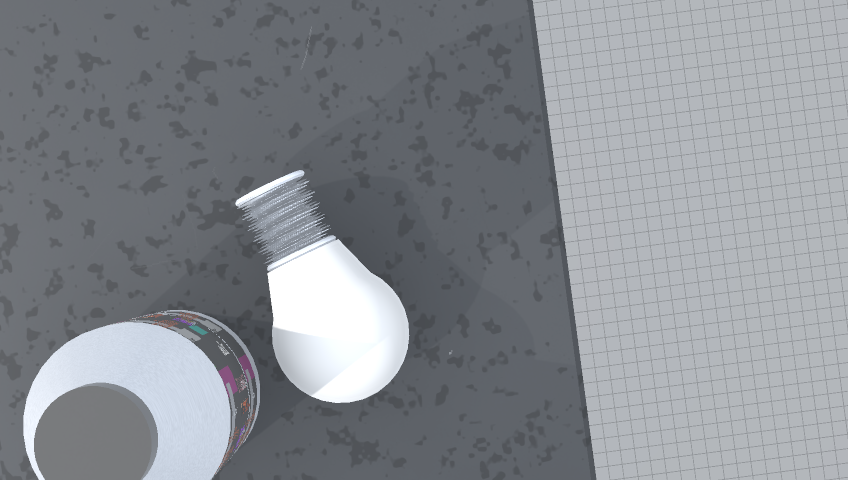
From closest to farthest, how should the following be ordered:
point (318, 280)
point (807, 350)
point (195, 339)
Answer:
1. point (195, 339)
2. point (318, 280)
3. point (807, 350)

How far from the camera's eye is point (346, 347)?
66.2 cm

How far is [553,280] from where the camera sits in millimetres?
707

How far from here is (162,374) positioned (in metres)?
0.56

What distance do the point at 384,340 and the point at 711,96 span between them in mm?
862

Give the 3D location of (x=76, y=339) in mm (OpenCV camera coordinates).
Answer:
(-97, 28, 580)

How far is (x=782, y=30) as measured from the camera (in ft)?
4.89

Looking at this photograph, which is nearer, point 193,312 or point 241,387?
point 241,387

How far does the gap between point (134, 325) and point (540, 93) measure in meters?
0.19

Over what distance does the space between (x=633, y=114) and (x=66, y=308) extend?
2.744ft

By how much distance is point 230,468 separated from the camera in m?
0.71

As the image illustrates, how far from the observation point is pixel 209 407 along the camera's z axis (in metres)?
0.57

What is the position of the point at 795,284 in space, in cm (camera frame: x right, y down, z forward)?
(26.7, 3.2, 148.9)

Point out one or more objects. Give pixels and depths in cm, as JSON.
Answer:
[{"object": "bottle", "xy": [143, 401], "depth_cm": 54.7}]

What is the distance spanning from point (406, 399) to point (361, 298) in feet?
0.18

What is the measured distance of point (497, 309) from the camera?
2.320 ft

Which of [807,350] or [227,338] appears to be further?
[807,350]

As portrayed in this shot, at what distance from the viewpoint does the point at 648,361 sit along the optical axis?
4.887 ft
